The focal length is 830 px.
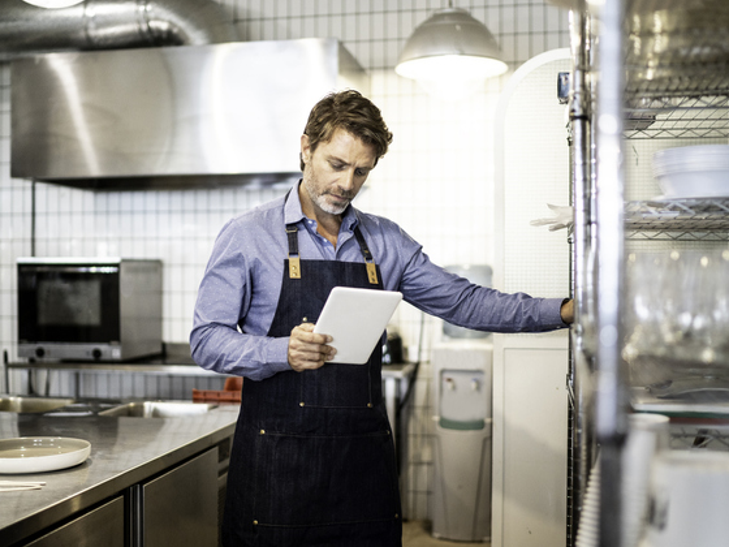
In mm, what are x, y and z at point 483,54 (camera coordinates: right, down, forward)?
(493, -910, 3453)

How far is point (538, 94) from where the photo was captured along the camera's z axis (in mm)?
2791

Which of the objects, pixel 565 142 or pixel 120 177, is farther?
pixel 120 177

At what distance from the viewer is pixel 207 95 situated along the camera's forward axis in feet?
13.2

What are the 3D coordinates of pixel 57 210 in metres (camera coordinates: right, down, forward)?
(-1.77, -0.37, 4.72)

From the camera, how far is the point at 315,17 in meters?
4.55

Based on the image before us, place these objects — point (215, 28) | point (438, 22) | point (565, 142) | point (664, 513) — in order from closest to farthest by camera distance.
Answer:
1. point (664, 513)
2. point (565, 142)
3. point (438, 22)
4. point (215, 28)

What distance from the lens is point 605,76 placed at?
89 centimetres

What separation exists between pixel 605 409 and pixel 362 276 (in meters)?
1.23

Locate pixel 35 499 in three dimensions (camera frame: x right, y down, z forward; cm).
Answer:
(-68, 47, 169)

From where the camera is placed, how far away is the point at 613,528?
2.96 ft

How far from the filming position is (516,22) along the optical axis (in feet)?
14.3

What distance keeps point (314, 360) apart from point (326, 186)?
453 mm

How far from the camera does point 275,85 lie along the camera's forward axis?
3932mm

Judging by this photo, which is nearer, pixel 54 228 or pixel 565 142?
pixel 565 142

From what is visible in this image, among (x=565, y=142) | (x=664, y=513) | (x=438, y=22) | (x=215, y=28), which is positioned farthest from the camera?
(x=215, y=28)

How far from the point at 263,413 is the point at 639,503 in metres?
1.11

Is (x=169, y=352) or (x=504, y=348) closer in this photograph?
(x=504, y=348)

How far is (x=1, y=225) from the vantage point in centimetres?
481

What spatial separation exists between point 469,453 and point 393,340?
2.16ft

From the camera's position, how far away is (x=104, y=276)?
4086mm

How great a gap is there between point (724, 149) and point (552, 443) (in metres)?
1.65

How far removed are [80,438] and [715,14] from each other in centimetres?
193
